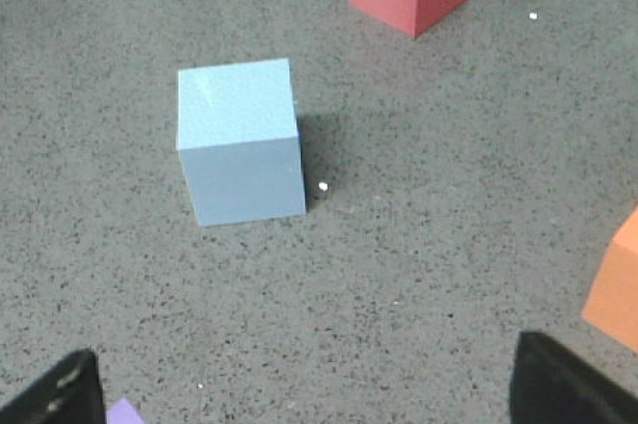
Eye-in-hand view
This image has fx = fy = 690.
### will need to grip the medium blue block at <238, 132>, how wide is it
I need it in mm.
59 millimeters wide.

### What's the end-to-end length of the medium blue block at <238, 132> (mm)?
Best guess, 84 millimeters.

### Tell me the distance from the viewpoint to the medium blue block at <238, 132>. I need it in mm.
It's about 338 millimeters away.

